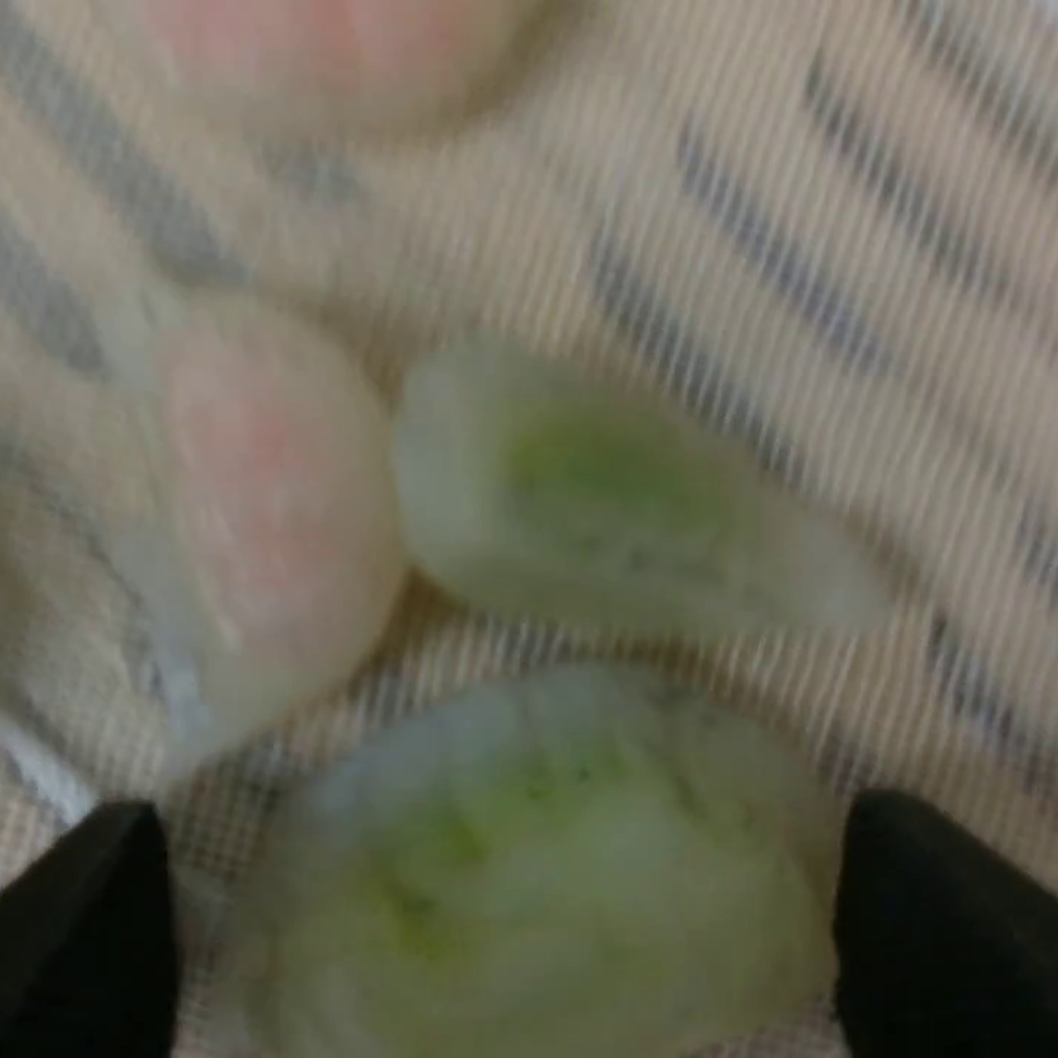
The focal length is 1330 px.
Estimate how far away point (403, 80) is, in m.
0.12
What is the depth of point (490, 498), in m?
0.11
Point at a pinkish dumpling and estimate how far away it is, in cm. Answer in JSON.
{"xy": [299, 63], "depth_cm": 11.4}
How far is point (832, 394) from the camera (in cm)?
12.0
